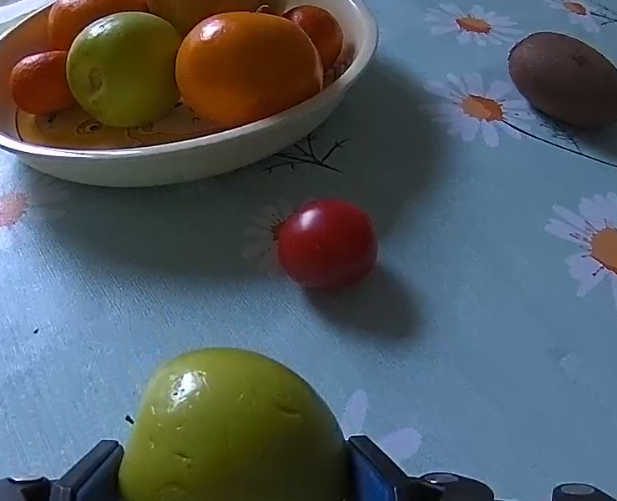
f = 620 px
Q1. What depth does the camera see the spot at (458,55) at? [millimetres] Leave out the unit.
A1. 332

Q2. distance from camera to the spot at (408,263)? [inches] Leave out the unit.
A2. 8.8

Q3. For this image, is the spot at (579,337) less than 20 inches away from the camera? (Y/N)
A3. Y

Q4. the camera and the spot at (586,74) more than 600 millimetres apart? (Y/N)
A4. N

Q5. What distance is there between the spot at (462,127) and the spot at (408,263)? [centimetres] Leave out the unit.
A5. 9.3

